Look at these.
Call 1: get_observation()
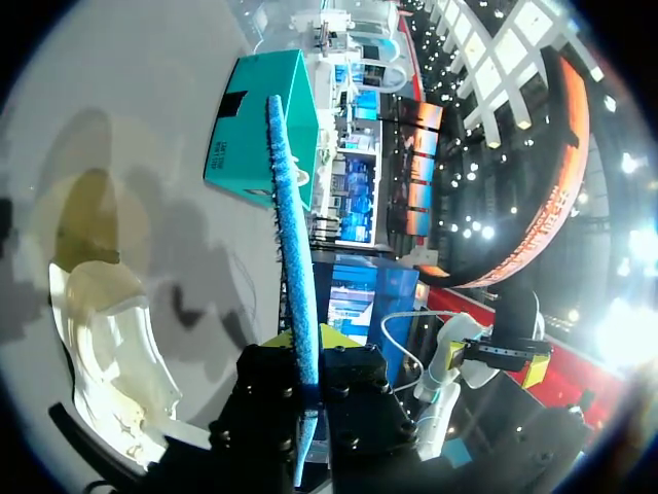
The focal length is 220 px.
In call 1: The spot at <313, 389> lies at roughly 0.2 feet from the camera.
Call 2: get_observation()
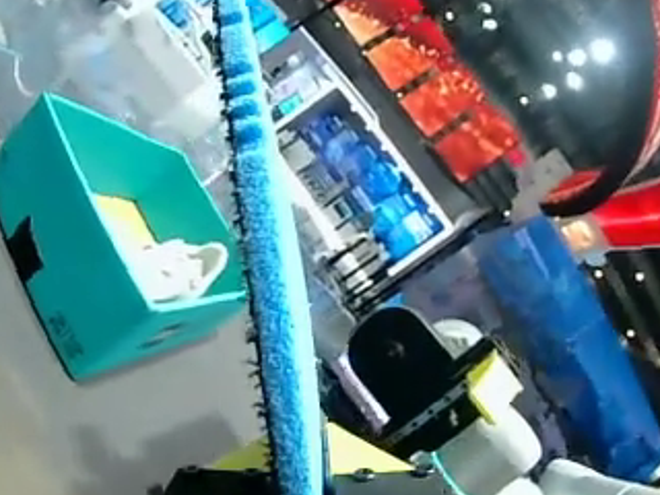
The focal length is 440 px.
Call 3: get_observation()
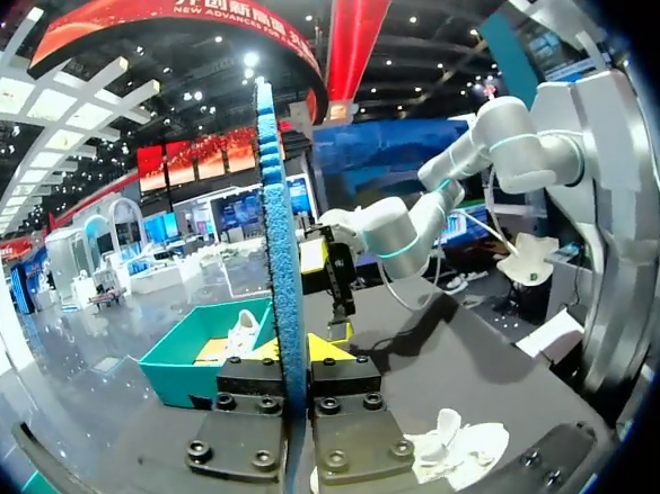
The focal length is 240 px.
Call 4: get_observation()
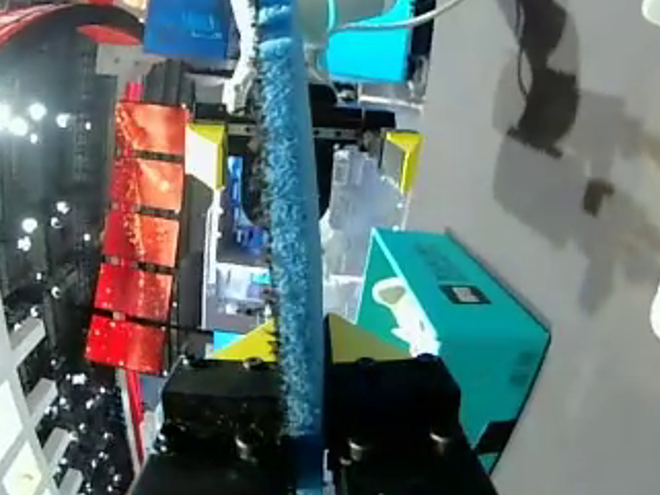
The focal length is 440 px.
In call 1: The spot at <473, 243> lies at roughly 16.2 feet from the camera.
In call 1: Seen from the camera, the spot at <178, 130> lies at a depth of 0.8 feet.
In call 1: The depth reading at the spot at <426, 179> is 21.1 feet.
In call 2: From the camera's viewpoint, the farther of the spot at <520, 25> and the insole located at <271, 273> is the spot at <520, 25>.
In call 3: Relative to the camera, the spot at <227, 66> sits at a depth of 12.8 feet.
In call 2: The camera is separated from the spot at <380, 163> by 23.1 feet.
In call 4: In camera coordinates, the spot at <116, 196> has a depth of 22.1 feet.
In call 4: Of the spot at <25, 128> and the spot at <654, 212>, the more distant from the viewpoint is the spot at <25, 128>.
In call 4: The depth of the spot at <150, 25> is 6.4 feet.
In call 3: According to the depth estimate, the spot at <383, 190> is 7.6 feet from the camera.
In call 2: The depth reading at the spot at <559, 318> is 6.9 feet.
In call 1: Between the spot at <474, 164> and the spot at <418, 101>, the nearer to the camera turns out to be the spot at <474, 164>.
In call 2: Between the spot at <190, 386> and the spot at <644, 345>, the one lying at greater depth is the spot at <644, 345>.
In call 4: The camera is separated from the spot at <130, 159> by 21.7 feet.
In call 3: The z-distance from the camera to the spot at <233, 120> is 20.2 feet.
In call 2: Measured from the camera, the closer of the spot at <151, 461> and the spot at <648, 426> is the spot at <151, 461>.
